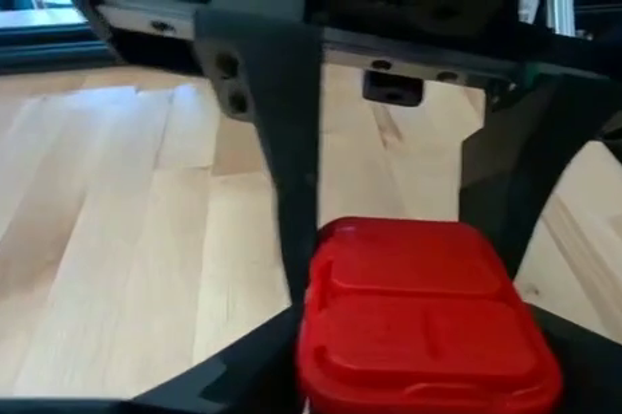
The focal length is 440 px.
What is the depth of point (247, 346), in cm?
7.8
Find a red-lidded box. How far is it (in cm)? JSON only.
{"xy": [429, 370], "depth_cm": 7.2}
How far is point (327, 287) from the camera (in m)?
0.093
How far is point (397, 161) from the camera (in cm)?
35.4
